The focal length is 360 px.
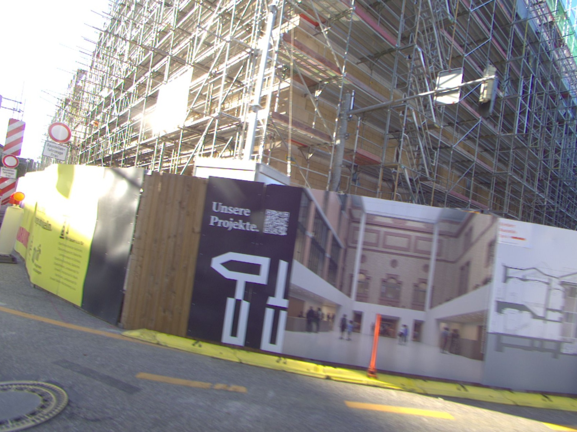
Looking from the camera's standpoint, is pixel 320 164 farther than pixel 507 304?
Yes

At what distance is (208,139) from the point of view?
12.1 metres

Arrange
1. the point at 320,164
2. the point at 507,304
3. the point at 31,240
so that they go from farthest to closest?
the point at 320,164 → the point at 31,240 → the point at 507,304

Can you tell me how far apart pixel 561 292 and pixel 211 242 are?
440 centimetres

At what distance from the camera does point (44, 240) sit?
5924 millimetres

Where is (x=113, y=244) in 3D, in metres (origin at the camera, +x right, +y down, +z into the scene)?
(-2.34, 0.37, 4.85)

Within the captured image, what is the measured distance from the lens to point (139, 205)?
4732mm

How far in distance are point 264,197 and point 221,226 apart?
2.07 feet

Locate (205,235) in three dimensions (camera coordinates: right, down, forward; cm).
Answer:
(-105, 24, 451)

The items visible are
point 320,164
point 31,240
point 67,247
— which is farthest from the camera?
point 320,164

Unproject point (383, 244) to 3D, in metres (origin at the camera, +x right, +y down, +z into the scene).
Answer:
(1.16, 0.34, 4.29)

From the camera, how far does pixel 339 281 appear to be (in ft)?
13.9

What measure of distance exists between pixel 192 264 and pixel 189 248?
0.19 metres

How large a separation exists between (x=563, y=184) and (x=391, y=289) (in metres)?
30.5

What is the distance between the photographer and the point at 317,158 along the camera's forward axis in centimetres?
1290

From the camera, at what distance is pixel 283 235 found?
4353mm

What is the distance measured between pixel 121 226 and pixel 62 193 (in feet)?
5.85

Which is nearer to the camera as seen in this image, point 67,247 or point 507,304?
point 507,304

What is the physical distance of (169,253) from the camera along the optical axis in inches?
180

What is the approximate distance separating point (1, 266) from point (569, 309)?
9669mm

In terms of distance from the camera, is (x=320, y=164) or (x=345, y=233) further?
(x=320, y=164)

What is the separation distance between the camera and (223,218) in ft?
14.6

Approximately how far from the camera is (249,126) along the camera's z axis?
5208 mm
